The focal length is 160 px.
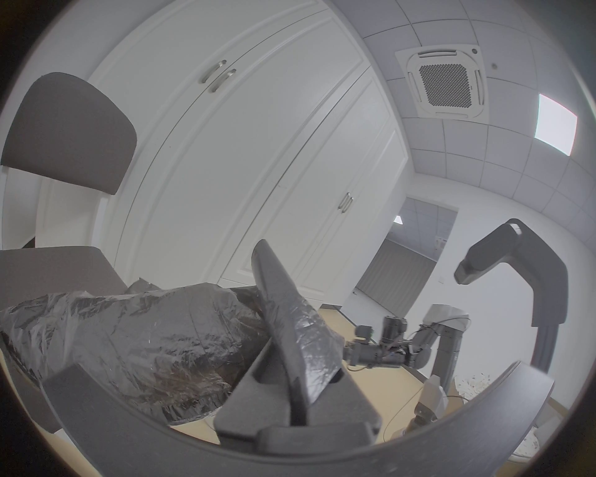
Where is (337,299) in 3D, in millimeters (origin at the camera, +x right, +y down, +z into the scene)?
(663, 981, 2486)

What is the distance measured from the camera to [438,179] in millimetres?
2103

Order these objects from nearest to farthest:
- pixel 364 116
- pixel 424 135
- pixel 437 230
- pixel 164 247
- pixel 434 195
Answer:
pixel 164 247, pixel 364 116, pixel 424 135, pixel 434 195, pixel 437 230

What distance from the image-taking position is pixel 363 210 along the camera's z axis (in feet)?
3.240

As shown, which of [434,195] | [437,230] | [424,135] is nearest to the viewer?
[424,135]

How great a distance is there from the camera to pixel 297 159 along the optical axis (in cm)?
60.5

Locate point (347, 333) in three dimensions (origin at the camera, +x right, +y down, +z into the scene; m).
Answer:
(0.670, 1.261, 1.900)

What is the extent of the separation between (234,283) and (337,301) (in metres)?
2.231

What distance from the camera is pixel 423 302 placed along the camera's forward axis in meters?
1.734

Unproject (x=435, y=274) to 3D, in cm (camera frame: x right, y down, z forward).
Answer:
(190.7, 48.6, 175.9)

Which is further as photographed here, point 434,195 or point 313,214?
point 434,195

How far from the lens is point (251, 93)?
1.338 feet

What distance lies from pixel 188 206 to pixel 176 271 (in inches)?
9.73

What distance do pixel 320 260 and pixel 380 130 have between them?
2.881 ft

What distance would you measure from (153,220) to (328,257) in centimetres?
87.5

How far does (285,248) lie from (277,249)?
0.130 ft

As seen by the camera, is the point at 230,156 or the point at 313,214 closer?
the point at 230,156

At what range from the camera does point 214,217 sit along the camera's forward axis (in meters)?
0.519

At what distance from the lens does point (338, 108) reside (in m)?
0.597

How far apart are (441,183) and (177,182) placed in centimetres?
332.8

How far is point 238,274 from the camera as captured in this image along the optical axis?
0.661 m

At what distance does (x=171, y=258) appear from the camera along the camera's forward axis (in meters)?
0.479
